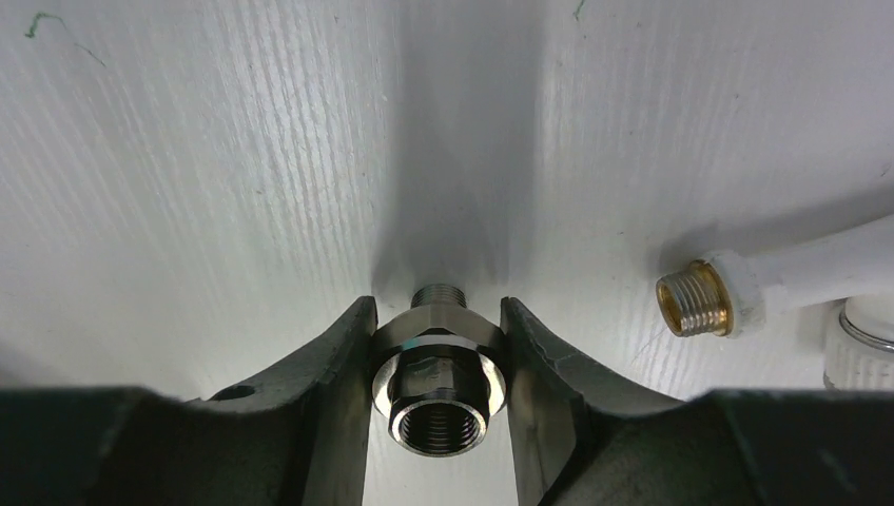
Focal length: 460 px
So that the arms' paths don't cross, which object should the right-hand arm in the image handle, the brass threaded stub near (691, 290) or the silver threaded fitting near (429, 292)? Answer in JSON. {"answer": "the brass threaded stub"}
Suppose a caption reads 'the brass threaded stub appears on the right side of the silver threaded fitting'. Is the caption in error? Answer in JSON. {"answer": "no"}
